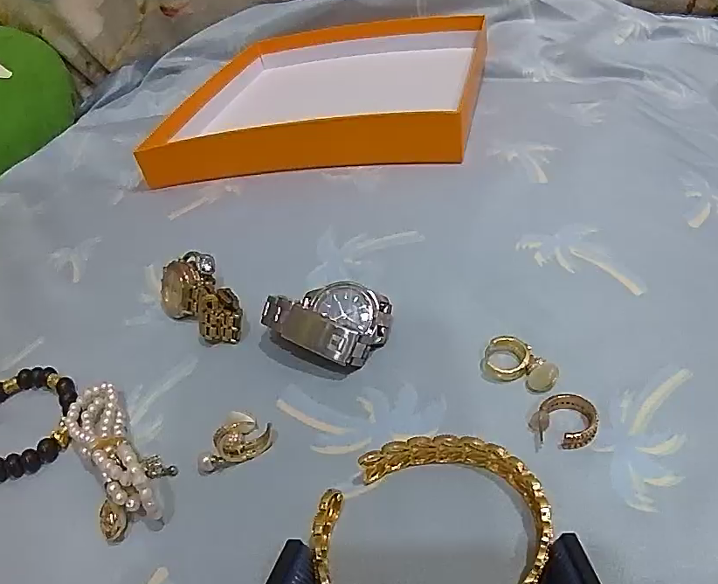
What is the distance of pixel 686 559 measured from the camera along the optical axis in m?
0.100

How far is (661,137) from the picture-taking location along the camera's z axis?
0.285m

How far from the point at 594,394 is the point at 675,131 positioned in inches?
9.33

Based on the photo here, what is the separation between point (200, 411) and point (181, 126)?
268mm

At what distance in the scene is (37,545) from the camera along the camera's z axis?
5.40 inches

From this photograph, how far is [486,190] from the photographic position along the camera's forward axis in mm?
254

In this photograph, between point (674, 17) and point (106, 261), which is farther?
point (674, 17)

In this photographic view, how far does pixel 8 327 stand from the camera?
246mm

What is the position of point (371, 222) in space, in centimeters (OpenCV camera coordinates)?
(0.5, -3.1, 24.4)

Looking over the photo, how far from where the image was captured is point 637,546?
0.349 ft

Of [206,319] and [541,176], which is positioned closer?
[206,319]

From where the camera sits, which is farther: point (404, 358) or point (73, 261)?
point (73, 261)

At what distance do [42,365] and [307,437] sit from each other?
141mm

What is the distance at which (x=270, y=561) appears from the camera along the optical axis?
0.122m

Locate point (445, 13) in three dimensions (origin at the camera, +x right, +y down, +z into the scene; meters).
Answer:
(0.066, -0.250, 0.430)

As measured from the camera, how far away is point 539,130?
305 millimetres

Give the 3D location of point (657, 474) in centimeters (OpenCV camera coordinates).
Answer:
(7.8, 4.5, 12.1)

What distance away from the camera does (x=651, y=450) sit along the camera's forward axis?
0.127 meters

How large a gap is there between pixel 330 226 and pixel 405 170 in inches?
2.43

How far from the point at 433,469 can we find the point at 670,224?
163 mm

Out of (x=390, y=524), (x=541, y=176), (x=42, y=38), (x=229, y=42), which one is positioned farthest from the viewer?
(x=42, y=38)

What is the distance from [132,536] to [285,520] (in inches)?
1.90

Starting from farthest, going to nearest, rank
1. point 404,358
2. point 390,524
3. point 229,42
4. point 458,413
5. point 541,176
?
point 229,42 → point 541,176 → point 404,358 → point 458,413 → point 390,524
